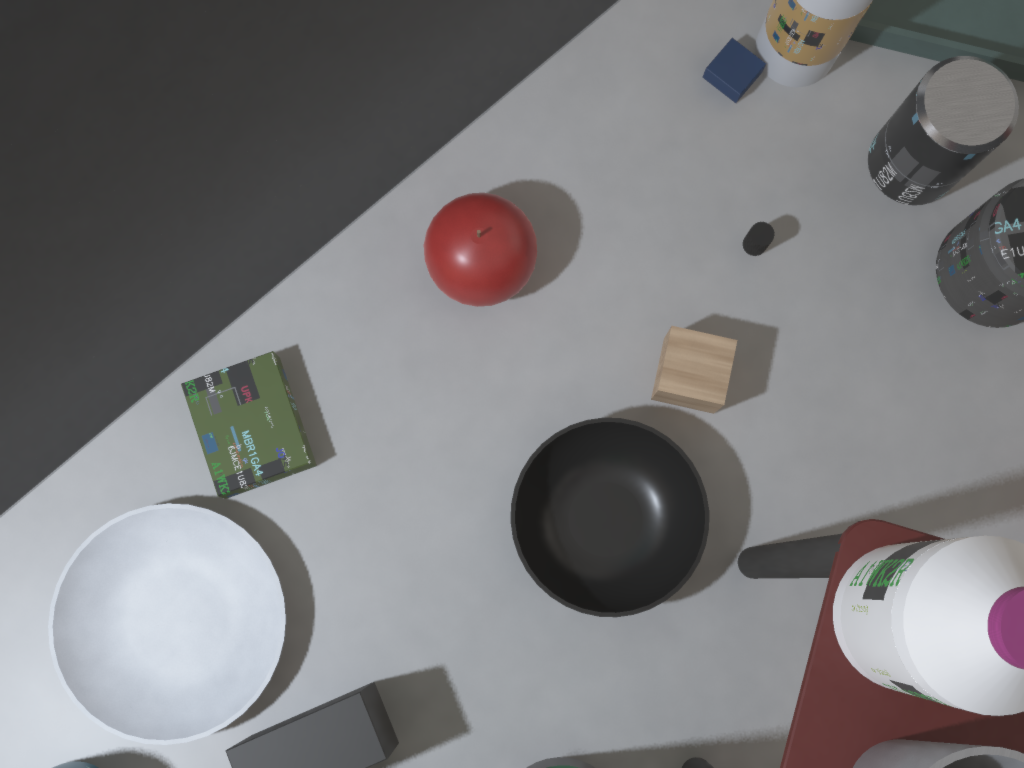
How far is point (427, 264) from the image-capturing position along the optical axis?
0.879 m

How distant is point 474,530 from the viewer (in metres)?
0.895

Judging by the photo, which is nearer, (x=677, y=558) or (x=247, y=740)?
(x=247, y=740)

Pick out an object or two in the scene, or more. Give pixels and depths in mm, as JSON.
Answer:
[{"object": "block", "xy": [694, 370], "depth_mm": 866}, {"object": "can", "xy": [943, 130], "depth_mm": 812}]

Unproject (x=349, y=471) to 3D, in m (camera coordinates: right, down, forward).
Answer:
(-0.115, 0.062, 0.902)

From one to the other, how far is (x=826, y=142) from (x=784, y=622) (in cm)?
35.0

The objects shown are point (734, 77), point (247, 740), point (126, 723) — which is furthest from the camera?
point (734, 77)

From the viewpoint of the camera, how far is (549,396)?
0.910 metres

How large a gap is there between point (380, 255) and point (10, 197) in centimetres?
27.4

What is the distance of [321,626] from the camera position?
88.5cm

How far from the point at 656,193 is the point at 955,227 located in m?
0.213

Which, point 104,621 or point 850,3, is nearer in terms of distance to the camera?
point 850,3

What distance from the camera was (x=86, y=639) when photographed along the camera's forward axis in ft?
2.860

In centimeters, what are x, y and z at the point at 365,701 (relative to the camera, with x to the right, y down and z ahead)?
(-9.2, 20.0, 80.2)

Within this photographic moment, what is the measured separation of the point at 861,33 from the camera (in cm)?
93.7

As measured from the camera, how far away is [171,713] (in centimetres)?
86.3

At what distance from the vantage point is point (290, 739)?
79.4cm

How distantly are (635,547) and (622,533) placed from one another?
1.3 cm
